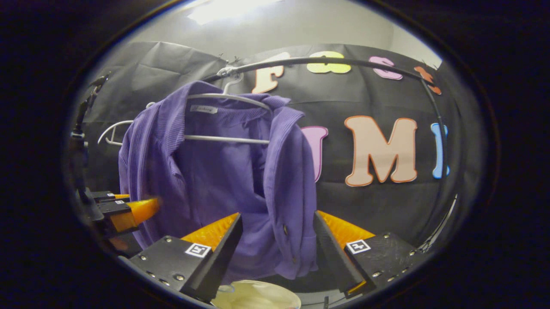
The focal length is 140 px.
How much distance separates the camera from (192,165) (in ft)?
0.70

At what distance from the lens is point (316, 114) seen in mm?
528

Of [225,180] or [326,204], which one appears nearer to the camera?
[225,180]

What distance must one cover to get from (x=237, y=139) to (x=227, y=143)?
0.02m

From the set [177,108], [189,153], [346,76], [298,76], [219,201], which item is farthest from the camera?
[298,76]

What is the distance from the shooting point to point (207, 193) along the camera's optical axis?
22.7 centimetres

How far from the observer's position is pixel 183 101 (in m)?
0.16

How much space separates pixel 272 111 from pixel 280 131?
7.3 cm

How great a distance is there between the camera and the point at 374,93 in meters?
0.43

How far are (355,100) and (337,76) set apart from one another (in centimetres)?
18.8

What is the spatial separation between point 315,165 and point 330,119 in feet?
0.71

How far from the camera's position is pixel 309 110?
0.54 metres

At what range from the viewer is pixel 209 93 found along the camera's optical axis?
217mm

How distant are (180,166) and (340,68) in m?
0.80

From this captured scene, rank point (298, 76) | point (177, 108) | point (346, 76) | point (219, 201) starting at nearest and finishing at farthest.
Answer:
point (177, 108)
point (219, 201)
point (346, 76)
point (298, 76)

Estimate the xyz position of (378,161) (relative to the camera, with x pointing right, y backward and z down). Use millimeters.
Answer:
(381, -408, 13)

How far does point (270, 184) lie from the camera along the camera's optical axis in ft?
0.66

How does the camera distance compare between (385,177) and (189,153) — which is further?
(385,177)

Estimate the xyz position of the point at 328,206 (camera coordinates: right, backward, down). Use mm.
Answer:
(208, -486, 216)

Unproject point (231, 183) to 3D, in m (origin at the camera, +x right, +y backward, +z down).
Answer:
(-0.083, -0.245, 0.053)

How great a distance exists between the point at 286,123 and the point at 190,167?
0.18m

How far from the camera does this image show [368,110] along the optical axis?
0.43 m

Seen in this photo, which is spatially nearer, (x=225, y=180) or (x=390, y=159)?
(x=225, y=180)
